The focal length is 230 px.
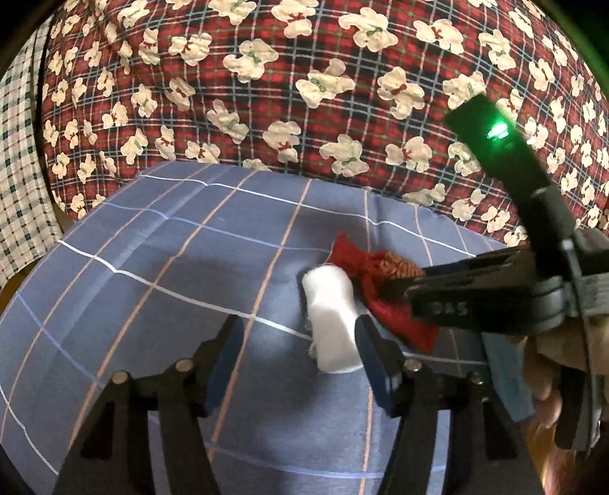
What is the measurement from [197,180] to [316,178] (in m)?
0.19

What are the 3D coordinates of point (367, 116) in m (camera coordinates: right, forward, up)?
(0.095, 0.265, 0.197)

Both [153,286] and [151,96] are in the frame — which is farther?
[151,96]

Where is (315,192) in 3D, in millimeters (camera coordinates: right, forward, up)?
(25, 324, 98)

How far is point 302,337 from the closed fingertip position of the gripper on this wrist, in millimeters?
31

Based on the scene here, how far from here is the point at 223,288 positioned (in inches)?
6.96

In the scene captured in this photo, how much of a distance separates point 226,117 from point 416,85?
0.28 metres

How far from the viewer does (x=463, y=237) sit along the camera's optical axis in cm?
31.8

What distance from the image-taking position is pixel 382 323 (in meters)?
0.17

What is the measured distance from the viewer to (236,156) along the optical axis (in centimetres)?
36.1

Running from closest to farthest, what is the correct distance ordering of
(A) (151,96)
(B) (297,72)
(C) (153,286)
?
1. (C) (153,286)
2. (B) (297,72)
3. (A) (151,96)

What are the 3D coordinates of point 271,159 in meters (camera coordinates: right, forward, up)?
(-0.042, 0.350, 0.163)

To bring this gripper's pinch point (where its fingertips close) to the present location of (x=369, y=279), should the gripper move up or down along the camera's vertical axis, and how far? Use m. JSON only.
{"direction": "up", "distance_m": 0.020}

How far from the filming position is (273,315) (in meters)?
0.16

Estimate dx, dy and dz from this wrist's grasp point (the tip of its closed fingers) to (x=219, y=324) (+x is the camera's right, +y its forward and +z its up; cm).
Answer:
(-5.4, 2.2, -1.0)

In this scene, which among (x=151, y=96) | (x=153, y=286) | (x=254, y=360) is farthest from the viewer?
(x=151, y=96)

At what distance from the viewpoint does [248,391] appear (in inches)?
4.80

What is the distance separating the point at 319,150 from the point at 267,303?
25.1 cm

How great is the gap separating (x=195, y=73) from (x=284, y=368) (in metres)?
0.39

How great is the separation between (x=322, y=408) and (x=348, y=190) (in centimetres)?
30.6

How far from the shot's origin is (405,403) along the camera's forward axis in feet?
0.20

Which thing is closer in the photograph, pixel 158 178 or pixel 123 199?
pixel 123 199

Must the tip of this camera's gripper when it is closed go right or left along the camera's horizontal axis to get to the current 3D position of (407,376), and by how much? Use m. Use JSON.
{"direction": "right", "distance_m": 0.040}

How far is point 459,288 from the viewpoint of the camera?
7.7 cm

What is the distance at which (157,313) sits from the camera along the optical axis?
5.83 inches

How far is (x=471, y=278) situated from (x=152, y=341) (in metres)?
0.19

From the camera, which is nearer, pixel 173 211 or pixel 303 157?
pixel 173 211
